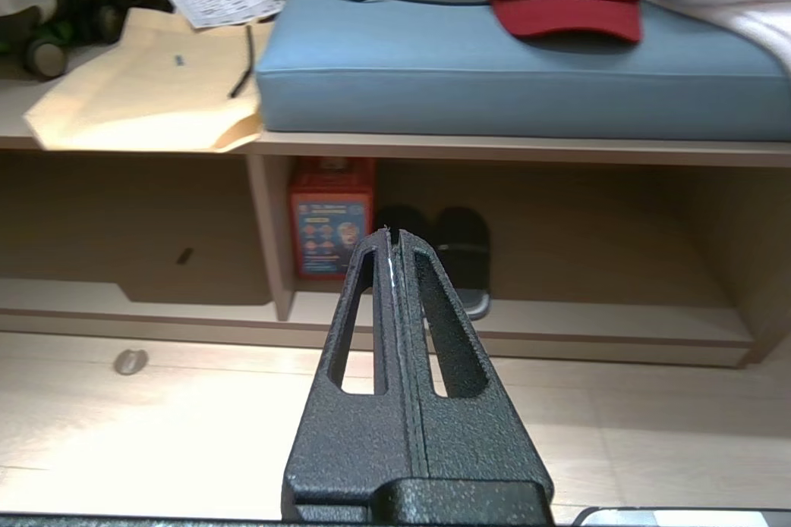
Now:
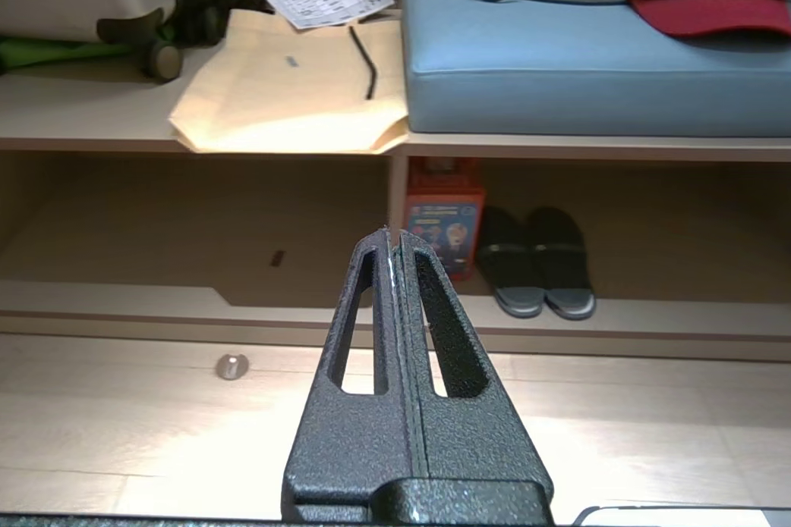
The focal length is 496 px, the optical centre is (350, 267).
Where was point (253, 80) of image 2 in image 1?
[130, 79]
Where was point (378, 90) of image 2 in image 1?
[247, 89]
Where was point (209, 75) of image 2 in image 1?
[85, 73]
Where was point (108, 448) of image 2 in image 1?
out of view
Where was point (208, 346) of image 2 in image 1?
[109, 341]
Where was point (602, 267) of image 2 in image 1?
[505, 267]
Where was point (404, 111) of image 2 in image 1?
[251, 110]
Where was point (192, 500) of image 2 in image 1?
[67, 492]
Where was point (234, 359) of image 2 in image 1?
[133, 354]
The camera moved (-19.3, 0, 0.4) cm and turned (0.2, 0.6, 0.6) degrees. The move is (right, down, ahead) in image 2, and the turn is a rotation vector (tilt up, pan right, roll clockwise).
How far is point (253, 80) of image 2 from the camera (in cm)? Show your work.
In image 1: (130, 79)
Lens distortion: small
Corrected for the turn = (130, 79) rotated by (-0.2, -0.6, -0.6) degrees = (122, 82)
Disparity in x = 122 − 253 = -131 px
Pixels from centre = 122 − 350 = -228 px
Depth = (focal length × move right − pixels from centre × move ahead) ÷ disparity = (496 × (-19.3) − (-228) × 0.4) ÷ (-131) = (-9572.8 − (-91.2)) ÷ (-131) = -9481.6 ÷ (-131) = 72.4 cm
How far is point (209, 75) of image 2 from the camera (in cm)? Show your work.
In image 1: (85, 73)
Lens distortion: small
Corrected for the turn = (85, 73) rotated by (-0.2, -0.6, -0.6) degrees = (77, 77)
Disparity in x = 77 − 209 = -132 px
Pixels from centre = 77 − 350 = -273 px
Depth = (focal length × move right − pixels from centre × move ahead) ÷ disparity = (496 × (-19.3) − (-273) × 0.4) ÷ (-132) = (-9572.8 − (-109.2)) ÷ (-132) = -9463.6 ÷ (-132) = 71.7 cm
